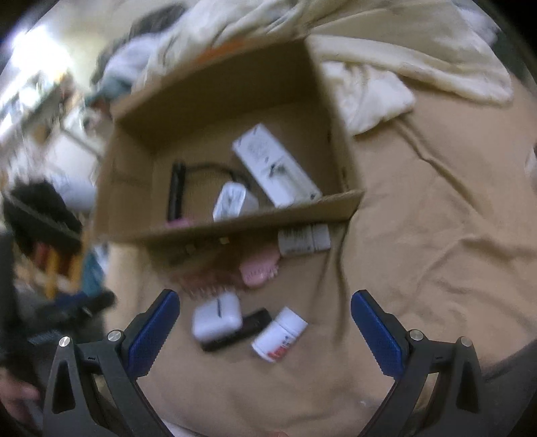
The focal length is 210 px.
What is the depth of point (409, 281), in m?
0.151
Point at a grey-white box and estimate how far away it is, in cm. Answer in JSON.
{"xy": [303, 238], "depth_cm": 18.6}
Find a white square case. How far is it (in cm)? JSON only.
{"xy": [218, 316], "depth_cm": 17.4}
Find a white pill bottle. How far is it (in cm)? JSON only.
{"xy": [278, 334], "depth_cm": 15.2}
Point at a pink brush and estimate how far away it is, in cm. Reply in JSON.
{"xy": [260, 269], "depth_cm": 19.4}
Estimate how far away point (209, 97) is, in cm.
22.1
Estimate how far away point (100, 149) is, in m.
1.928
